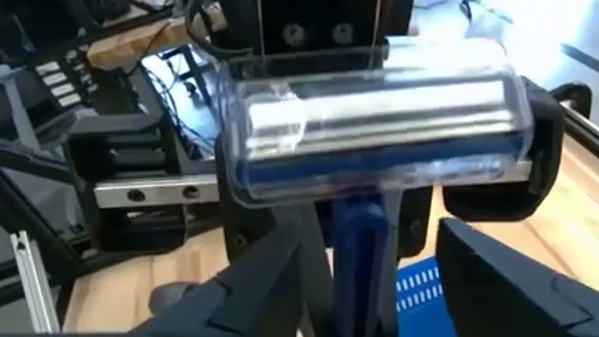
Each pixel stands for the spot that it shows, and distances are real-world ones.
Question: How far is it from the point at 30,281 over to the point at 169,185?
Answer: A string stretched from the point at 30,281 to the point at 169,185 would measure 545 mm.

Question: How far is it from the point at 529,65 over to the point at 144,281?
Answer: A string stretched from the point at 529,65 to the point at 144,281 would measure 2367 mm.

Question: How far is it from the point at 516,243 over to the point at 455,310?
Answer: A string stretched from the point at 516,243 to the point at 455,310 would measure 458 mm.

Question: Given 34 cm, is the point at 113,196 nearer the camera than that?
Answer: yes

